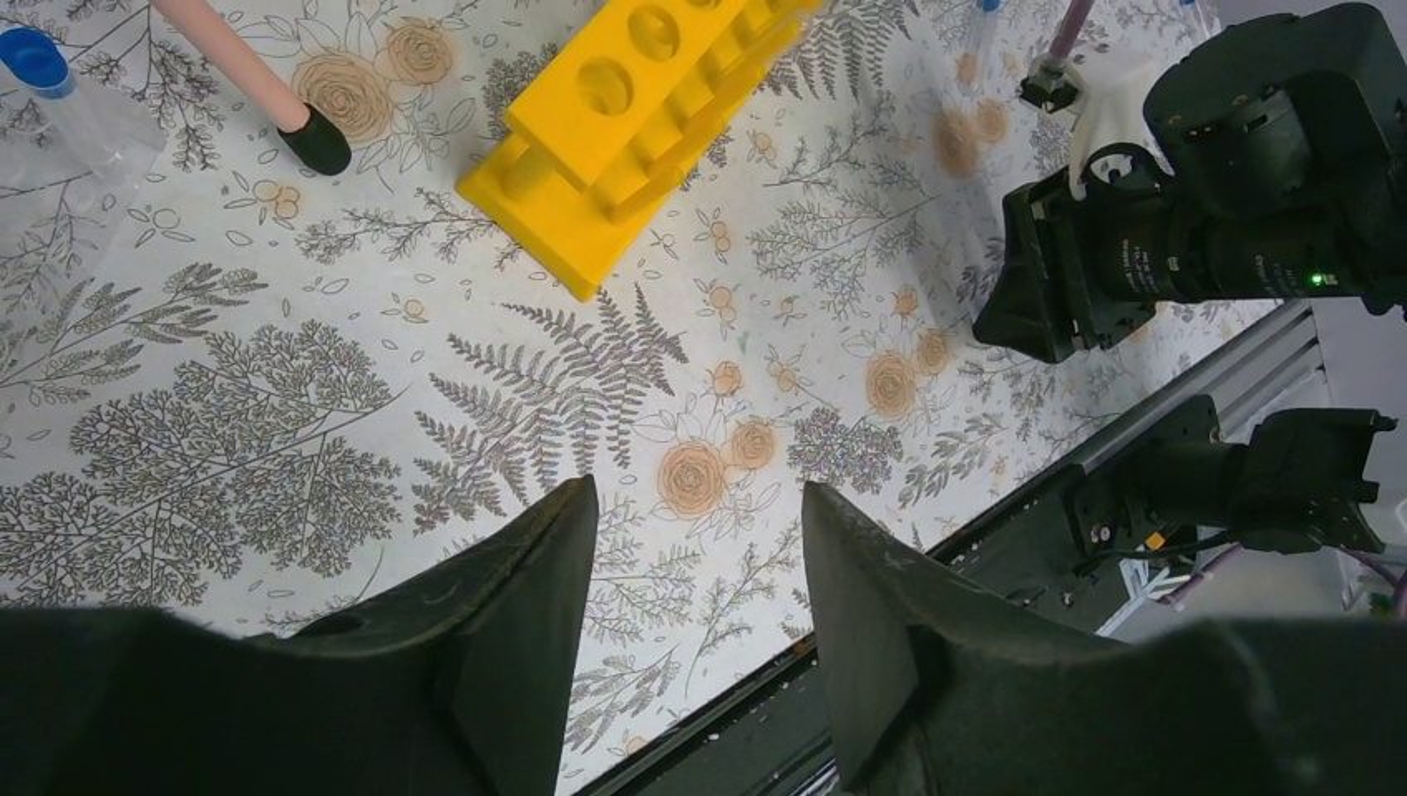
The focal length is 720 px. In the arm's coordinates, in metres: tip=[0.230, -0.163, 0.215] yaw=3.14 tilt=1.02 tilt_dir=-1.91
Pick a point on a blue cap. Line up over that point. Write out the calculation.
Blue cap: pixel (42, 58)
Going straight down, the gripper lands at: (494, 470)
Error right in the image ≈ -0.140 m
Error up in the image ≈ 0.115 m
Image right, in the arm's axes = (cos(yaw), sin(yaw)) = (cos(3.14), sin(3.14)) = (-1.000, 0.002)
Image up, in the arm's axes = (-sin(yaw), cos(yaw)) = (-0.002, -1.000)
Move = error right × image right + error up × image up = -0.140 × (-1.000, 0.002) + 0.115 × (-0.002, -1.000) = (0.140, -0.115) m
Target = tip + move = (0.230, -0.163) + (0.140, -0.115) = (0.370, -0.278) m
Distance to move = √(0.140² + (-0.115)²) = 0.181 m
Lined up before the move (within 0.02 m)? 0.181 ≥ 0.02, so no
